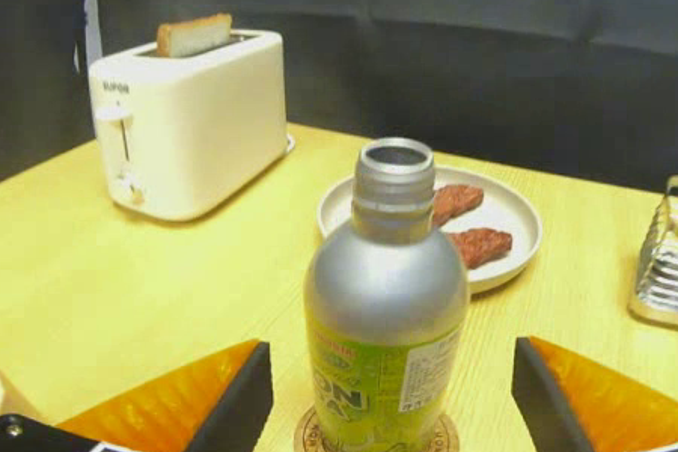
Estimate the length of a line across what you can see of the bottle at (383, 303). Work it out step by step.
Physical span ≈ 5.4 cm
Opposite edges: (305, 303), (467, 303)
Apparent span = 467 - 305 = 162 px
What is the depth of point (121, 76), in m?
0.387
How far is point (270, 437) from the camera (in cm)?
23.2
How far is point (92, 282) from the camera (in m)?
0.349
